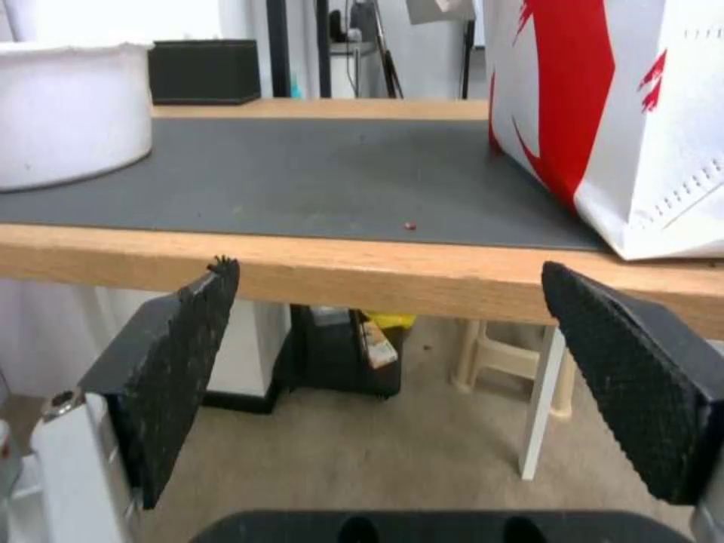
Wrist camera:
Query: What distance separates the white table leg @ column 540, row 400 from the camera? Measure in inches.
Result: 36.6 inches.
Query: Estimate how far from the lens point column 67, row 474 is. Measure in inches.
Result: 2.4 inches.
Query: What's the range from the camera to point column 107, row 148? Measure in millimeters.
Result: 373 millimeters.
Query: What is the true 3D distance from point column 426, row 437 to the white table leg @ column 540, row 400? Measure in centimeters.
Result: 35.5 centimeters.
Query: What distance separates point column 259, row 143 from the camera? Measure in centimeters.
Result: 49.3 centimeters.
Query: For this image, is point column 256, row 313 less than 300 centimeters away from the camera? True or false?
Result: True.
